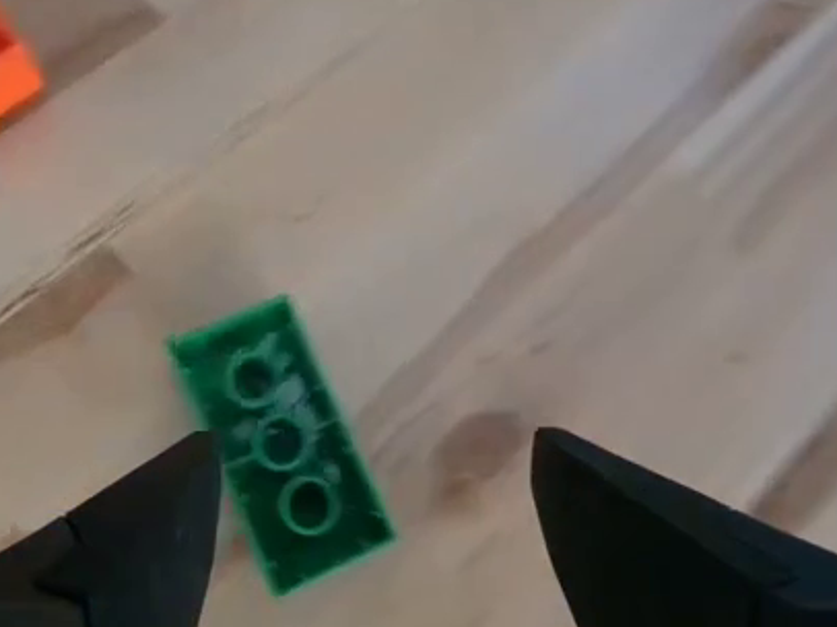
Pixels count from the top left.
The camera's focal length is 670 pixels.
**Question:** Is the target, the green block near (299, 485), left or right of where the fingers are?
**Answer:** Left.

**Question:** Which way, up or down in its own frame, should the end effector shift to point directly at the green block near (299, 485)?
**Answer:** Down.

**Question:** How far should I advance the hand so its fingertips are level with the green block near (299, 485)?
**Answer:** Approx. 36 mm.

